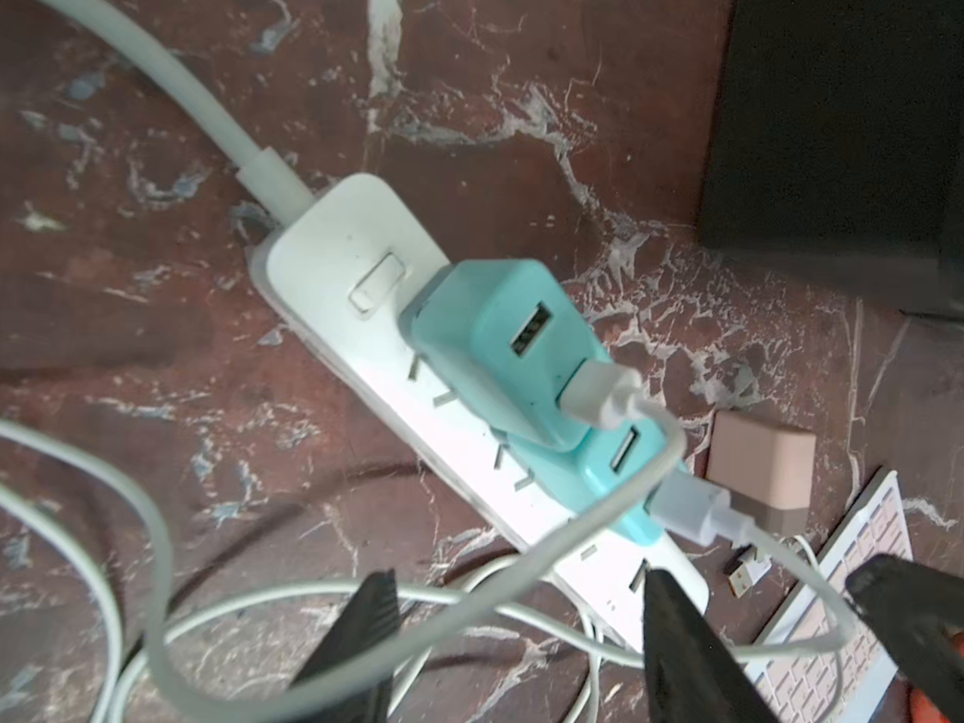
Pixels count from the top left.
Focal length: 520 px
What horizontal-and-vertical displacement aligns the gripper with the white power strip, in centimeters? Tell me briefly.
Jog 4.7 cm left and 3.6 cm up.

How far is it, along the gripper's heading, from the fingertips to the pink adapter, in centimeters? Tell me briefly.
11.2 cm more.

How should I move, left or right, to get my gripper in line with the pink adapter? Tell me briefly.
Right, as far as I can tell.

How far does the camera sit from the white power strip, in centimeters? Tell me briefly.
Roughly 13.6 cm.

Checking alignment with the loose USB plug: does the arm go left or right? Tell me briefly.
Confirmed: right.

